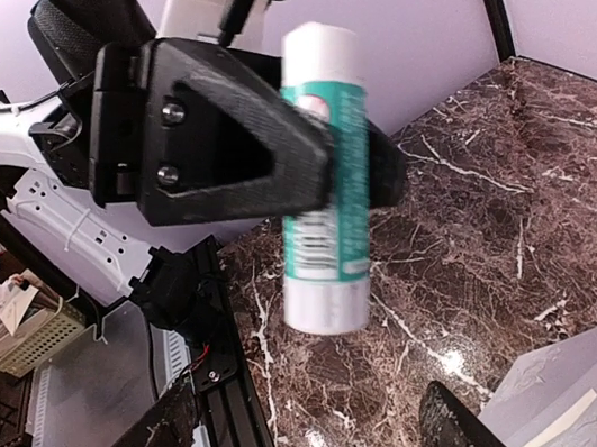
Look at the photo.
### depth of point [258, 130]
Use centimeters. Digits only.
9.6

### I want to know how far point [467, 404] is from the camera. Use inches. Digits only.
12.2

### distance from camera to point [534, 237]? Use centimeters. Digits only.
38.8

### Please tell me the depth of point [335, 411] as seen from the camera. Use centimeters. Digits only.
37.0

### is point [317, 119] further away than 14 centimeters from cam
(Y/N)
N

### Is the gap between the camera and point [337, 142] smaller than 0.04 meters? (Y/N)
N

